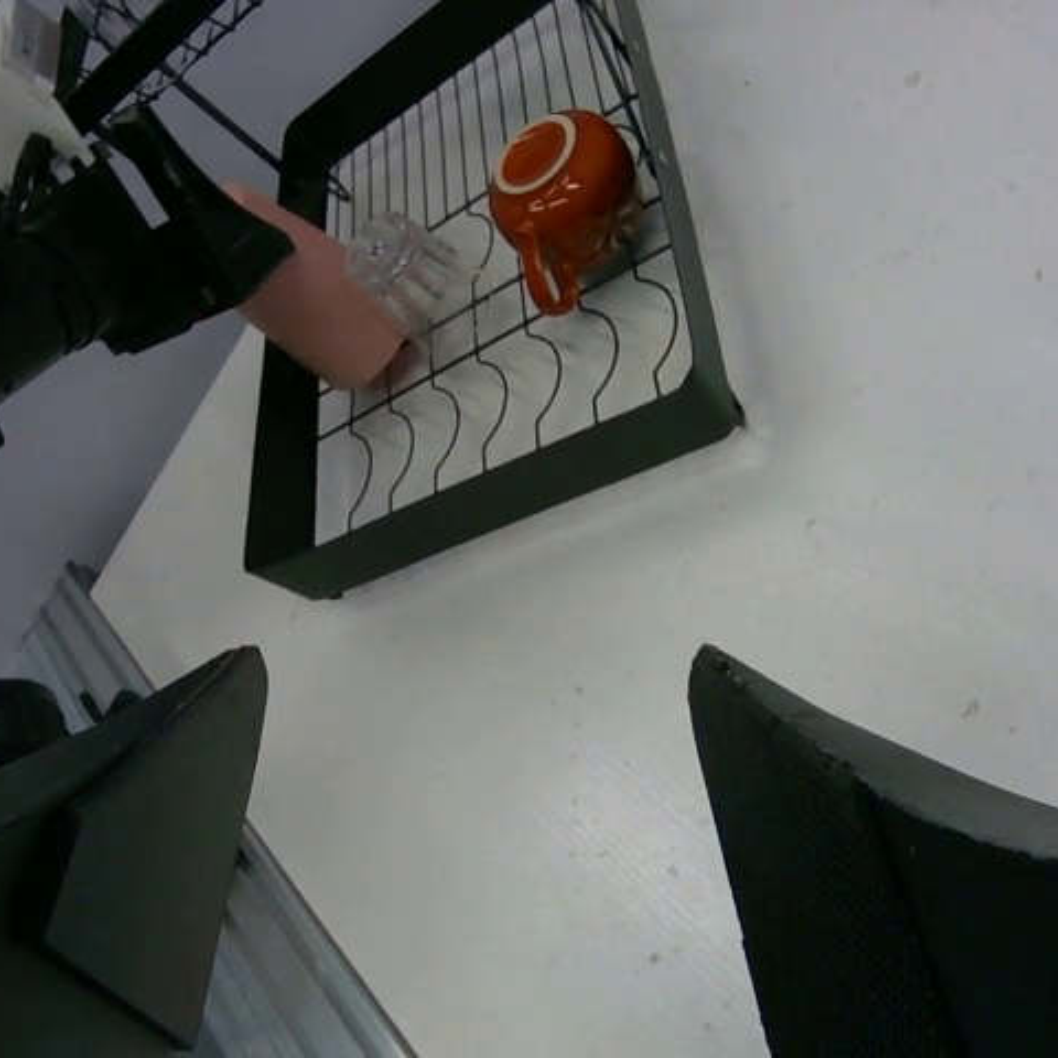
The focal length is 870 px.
* **the orange-red mug near x=563, y=203 width (cm):** 7.6
* **depth at the orange-red mug near x=563, y=203 (cm):** 44.4
